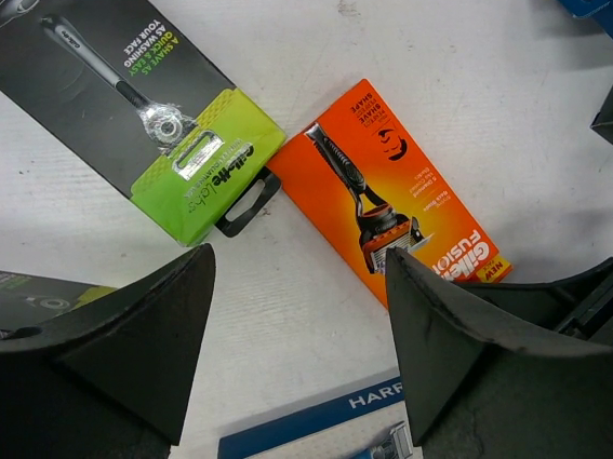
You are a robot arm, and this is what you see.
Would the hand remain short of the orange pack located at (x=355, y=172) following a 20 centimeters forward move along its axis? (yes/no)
no
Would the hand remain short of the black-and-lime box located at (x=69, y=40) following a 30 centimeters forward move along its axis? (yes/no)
no
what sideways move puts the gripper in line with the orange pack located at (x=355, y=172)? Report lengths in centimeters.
3.2 to the right
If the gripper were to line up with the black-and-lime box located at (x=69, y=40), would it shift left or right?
left
